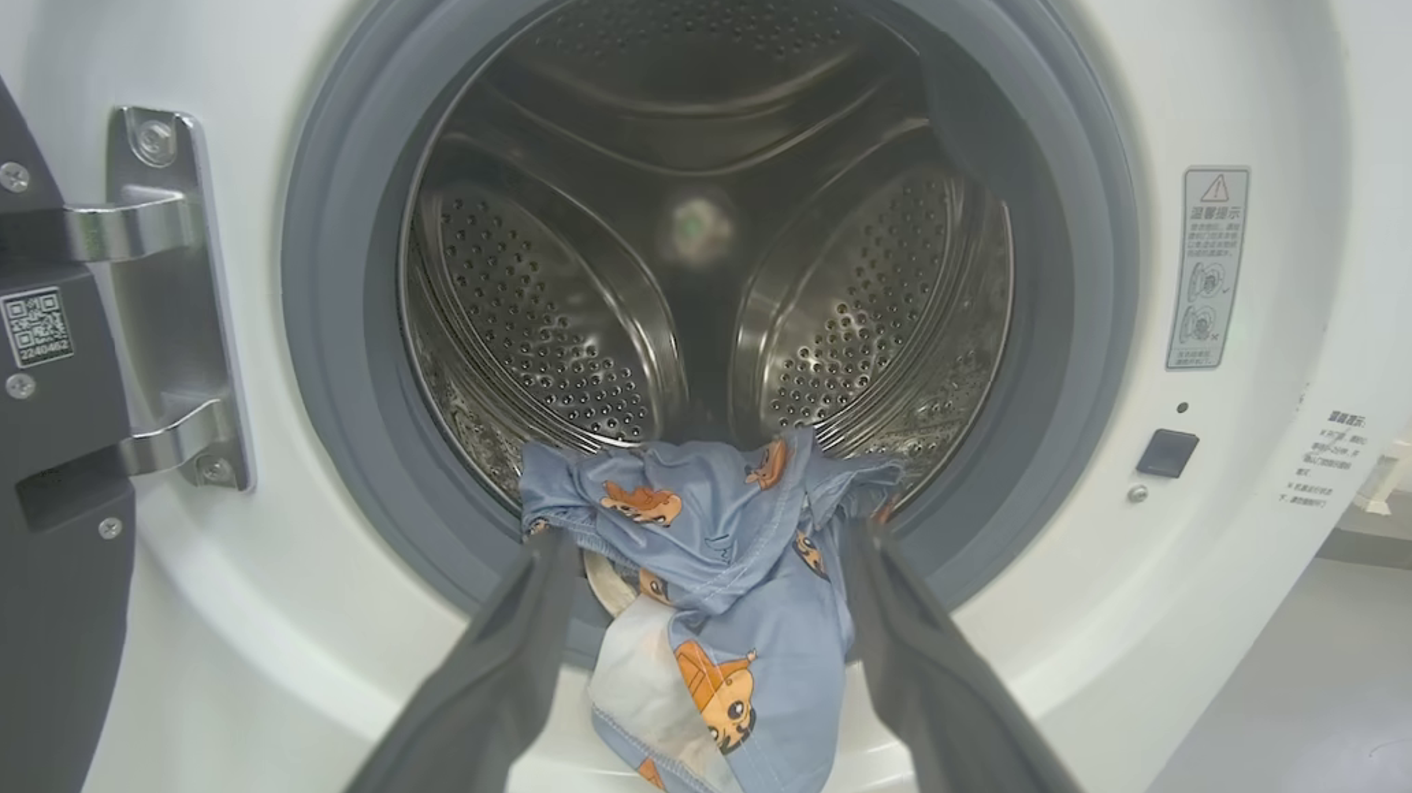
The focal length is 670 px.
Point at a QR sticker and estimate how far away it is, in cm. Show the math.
Pixel: (34, 326)
Endpoints: (27, 291), (46, 362)
Apparent span = sqrt((46 - 27)^2 + (362 - 291)^2) = 73 px
Actual span: about 2.0 cm
Distance from the camera = focal length * actual span / apparent span = 670 * 2.0 / 73 = 18.4 cm
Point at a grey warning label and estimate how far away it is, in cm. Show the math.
Pixel: (1206, 267)
Endpoints: (1198, 370), (1218, 167)
Apparent span = sqrt((1218 - 1198)^2 + (370 - 167)^2) = 204 px
Actual span: about 8.1 cm
Distance from the camera = focal length * actual span / apparent span = 670 * 8.1 / 204 = 26.6 cm
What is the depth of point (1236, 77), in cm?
21.6
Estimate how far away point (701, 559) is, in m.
0.326
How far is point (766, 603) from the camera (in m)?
0.313
